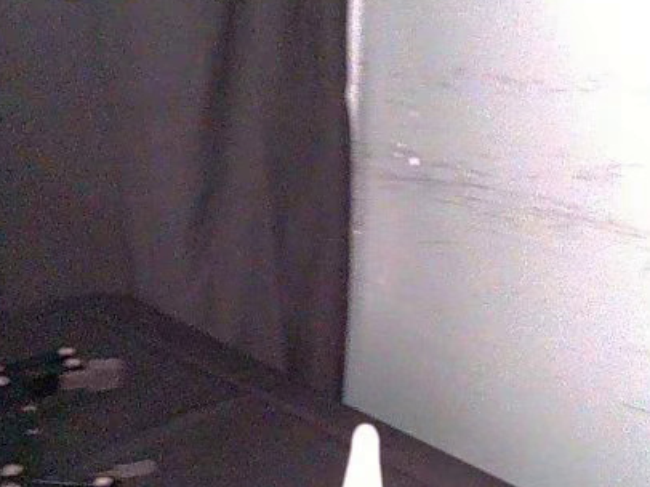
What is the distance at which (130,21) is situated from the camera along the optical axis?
751 mm

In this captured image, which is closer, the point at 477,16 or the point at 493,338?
the point at 477,16

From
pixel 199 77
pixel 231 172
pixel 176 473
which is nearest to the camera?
pixel 176 473

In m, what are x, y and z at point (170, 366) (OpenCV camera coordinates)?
(-0.160, 0.127, 0.642)

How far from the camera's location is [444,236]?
0.833 m

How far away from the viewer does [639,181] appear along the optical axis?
66.4 cm

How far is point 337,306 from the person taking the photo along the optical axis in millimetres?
924

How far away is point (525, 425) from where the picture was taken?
0.798 metres

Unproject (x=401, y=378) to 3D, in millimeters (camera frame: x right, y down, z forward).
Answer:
(112, 200, 922)

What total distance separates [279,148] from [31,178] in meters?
0.316

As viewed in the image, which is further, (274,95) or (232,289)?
(232,289)

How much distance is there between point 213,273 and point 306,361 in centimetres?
19.7

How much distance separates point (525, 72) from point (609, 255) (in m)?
0.224

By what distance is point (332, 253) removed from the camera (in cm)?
89.7

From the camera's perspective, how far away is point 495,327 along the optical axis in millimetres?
804

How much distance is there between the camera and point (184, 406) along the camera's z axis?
566mm

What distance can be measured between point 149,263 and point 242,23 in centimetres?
33.6
